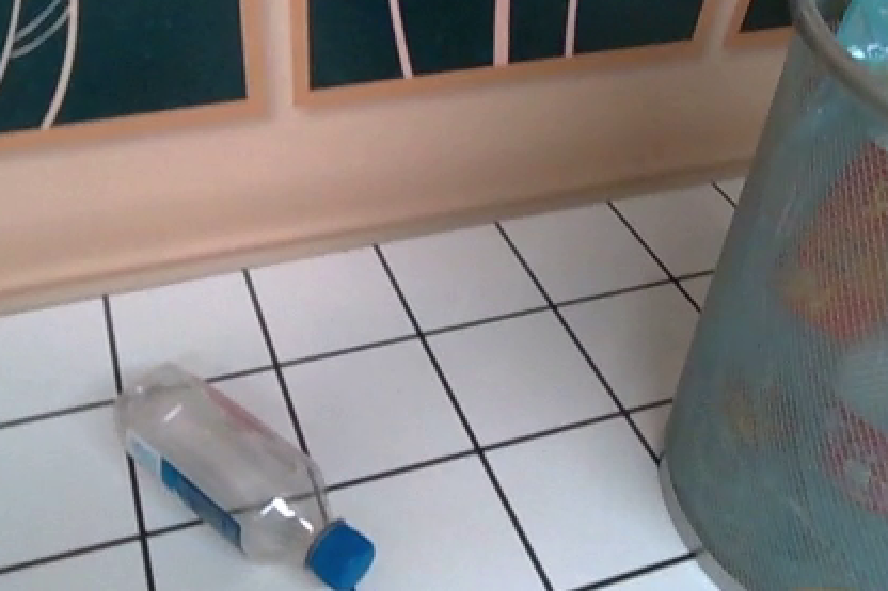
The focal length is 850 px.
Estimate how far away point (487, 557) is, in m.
0.457
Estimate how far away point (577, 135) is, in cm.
68.5
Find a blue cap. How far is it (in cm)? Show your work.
Pixel: (340, 555)
Edge pixels: (320, 578), (362, 535)
Span in the image = √((362 − 320)² + (578 − 535)²) = 60 px
Actual span ≈ 2.9 cm
Distance = focal length × actual span / span in the image = 850 × 2.9 / 60 = 41.1 cm
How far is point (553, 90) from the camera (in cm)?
64.6
